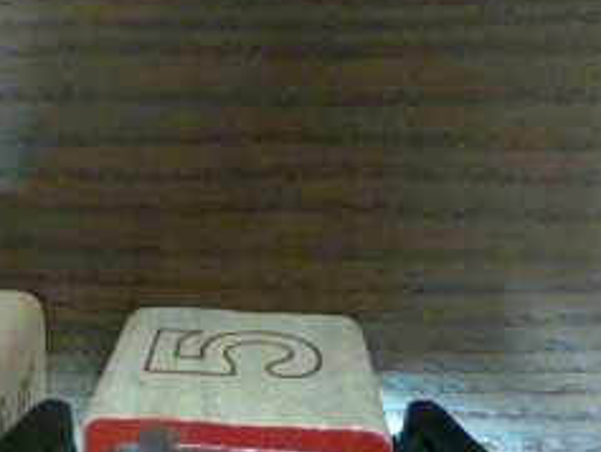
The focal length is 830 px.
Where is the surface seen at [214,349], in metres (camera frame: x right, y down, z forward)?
(-0.010, 0.014, 0.094)

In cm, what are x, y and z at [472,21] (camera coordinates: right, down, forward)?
(2.1, -2.5, 10.0)

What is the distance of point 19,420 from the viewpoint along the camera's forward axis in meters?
0.09

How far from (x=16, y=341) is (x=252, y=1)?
49 millimetres

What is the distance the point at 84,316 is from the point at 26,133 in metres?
0.03

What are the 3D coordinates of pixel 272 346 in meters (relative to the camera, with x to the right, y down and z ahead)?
(-0.003, 0.014, 0.096)

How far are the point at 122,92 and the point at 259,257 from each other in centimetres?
2.7

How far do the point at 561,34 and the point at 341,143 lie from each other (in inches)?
1.16

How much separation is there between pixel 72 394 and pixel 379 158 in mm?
51

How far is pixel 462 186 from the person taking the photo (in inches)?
4.14

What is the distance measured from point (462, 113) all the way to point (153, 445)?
0.05 m

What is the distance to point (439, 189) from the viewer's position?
0.10 metres

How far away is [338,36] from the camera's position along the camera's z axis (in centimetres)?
10.0

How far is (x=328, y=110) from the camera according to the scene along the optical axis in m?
0.10

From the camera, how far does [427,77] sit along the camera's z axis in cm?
10.2

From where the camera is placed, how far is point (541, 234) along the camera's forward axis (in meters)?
0.11

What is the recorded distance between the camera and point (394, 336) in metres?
0.11

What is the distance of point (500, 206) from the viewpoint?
106 mm
